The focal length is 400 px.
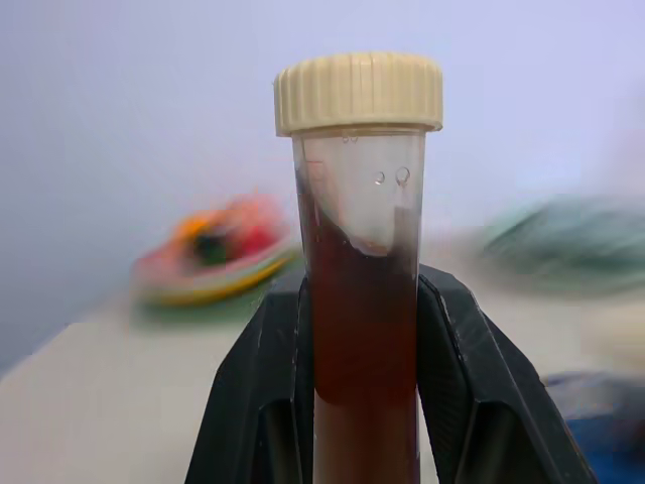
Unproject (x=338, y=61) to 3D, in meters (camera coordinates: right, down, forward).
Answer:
(0.003, -0.030, 0.065)

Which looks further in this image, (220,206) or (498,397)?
(220,206)

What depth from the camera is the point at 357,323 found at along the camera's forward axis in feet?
0.254

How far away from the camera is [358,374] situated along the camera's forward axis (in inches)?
3.15

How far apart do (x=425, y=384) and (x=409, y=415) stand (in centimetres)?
1.2

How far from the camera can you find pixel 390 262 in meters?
0.075

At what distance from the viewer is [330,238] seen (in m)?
0.076

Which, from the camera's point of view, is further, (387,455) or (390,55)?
(387,455)

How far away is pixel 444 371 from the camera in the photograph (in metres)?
0.067

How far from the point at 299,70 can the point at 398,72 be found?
0.017 metres

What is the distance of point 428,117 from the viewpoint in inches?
2.80

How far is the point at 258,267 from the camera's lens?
478mm

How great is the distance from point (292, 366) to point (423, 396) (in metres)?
0.034

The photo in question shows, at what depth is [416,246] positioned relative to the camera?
0.261 feet

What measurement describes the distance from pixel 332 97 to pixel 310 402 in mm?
53

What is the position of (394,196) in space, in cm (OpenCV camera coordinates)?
(1.3, -0.9, 7.3)

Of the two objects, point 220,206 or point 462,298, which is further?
point 220,206

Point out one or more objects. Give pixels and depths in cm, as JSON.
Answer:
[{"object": "dark tube", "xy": [361, 303], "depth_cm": 7.6}]
